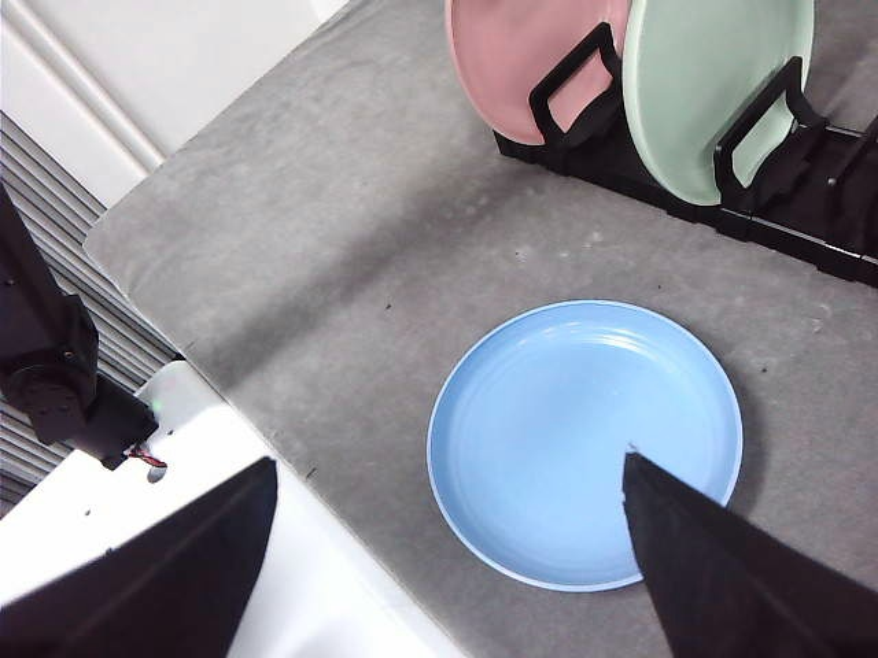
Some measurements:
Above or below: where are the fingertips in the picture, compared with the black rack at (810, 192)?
Below.
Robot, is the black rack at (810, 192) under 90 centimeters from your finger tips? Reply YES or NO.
YES.
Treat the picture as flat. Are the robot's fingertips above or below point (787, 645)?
Above.
